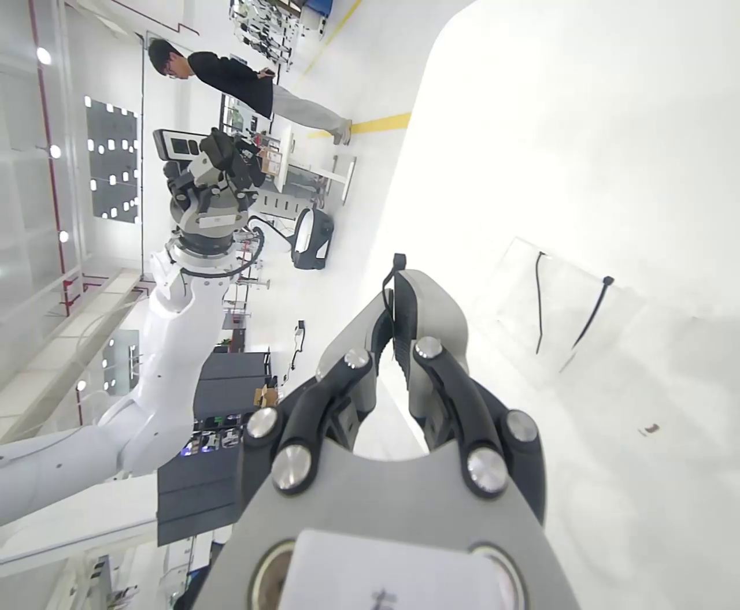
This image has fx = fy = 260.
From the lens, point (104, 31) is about 4.367 m away.
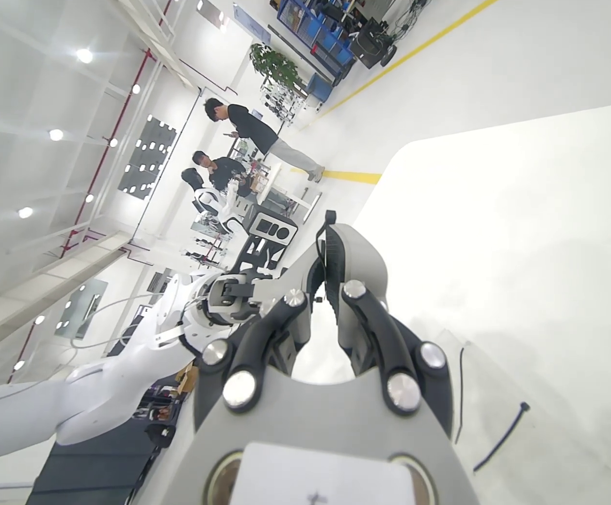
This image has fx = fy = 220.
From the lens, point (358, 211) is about 1.804 m away.
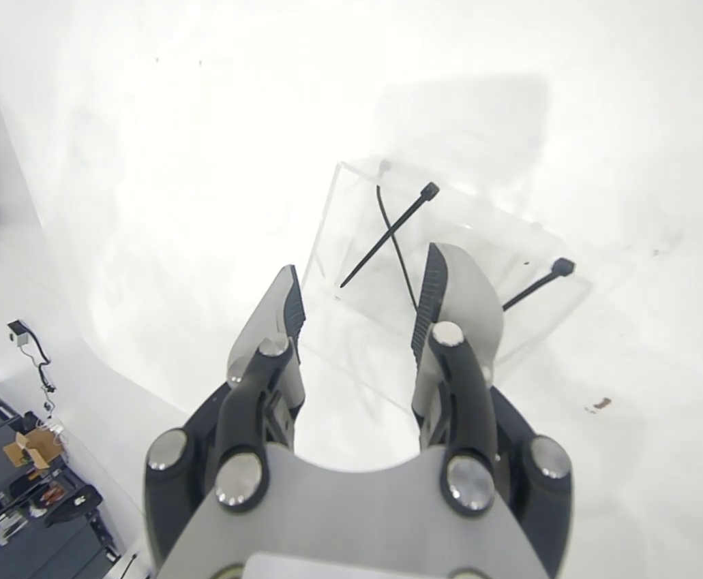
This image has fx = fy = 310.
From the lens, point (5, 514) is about 3.901 m away.
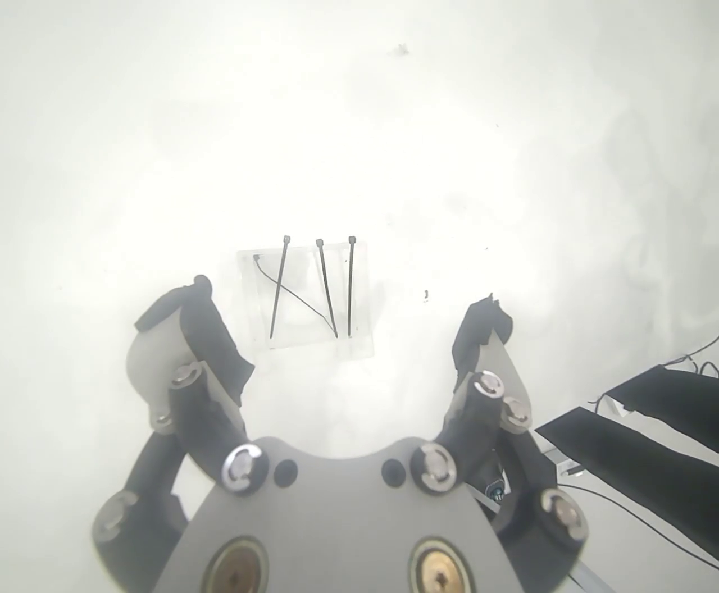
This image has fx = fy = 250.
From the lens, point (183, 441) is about 0.065 m away.
